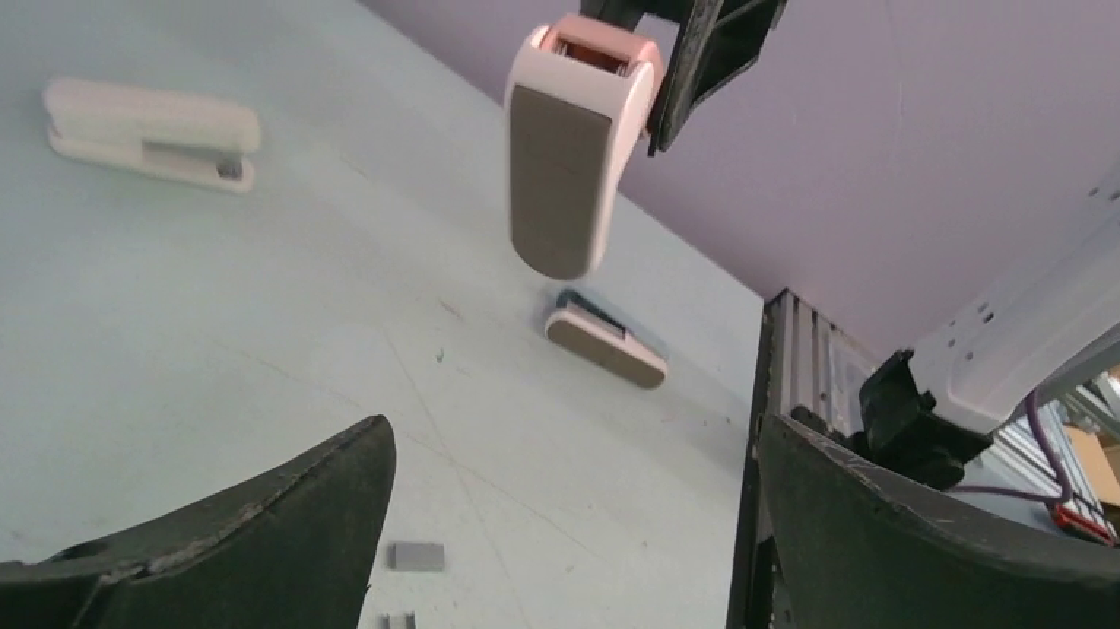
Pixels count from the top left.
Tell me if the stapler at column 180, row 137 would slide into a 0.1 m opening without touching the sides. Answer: yes
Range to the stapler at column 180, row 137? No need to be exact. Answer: 0.37 m
